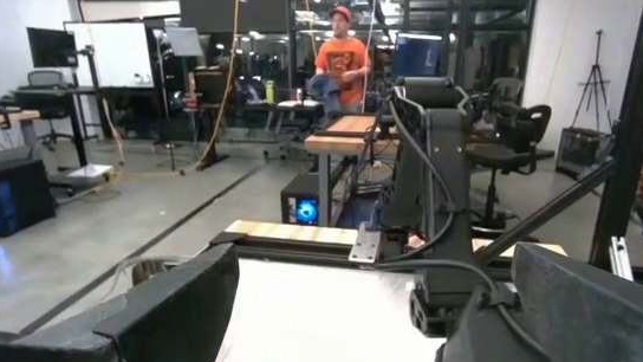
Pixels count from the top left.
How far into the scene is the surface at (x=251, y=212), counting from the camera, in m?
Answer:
3.14
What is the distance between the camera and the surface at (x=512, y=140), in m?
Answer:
2.16
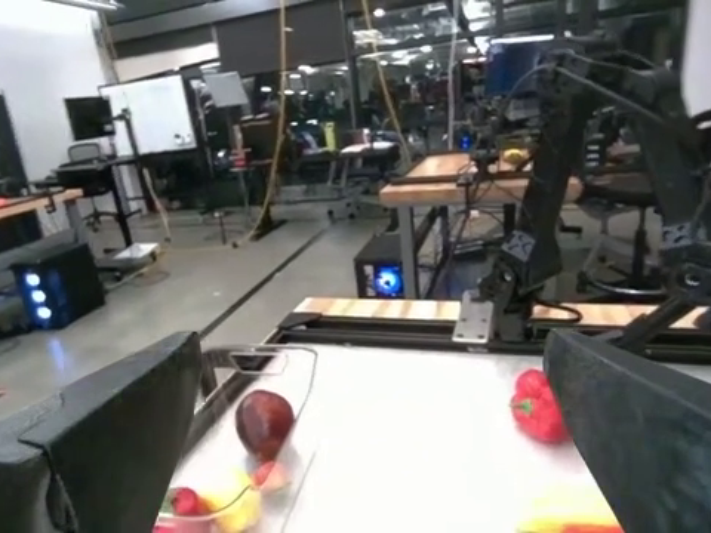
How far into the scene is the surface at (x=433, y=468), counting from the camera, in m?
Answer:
0.50
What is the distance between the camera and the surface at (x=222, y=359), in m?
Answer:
0.70
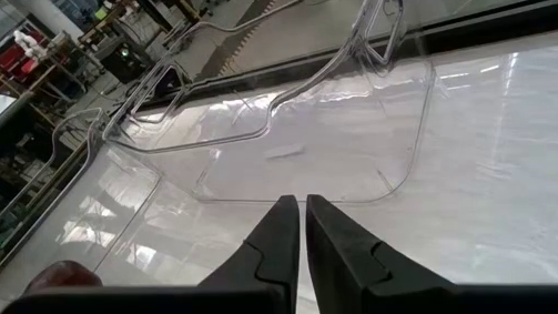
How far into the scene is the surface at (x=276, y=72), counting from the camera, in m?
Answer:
0.42
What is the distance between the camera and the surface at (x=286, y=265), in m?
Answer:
0.07
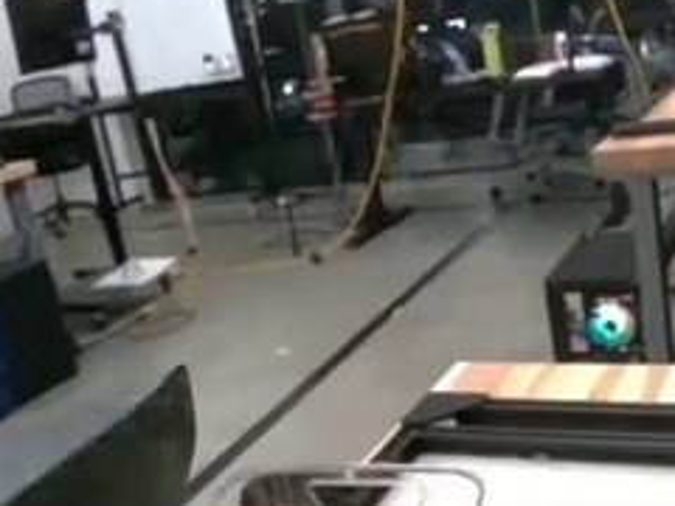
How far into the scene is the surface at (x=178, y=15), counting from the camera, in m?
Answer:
4.72
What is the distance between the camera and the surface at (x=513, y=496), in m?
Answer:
0.67
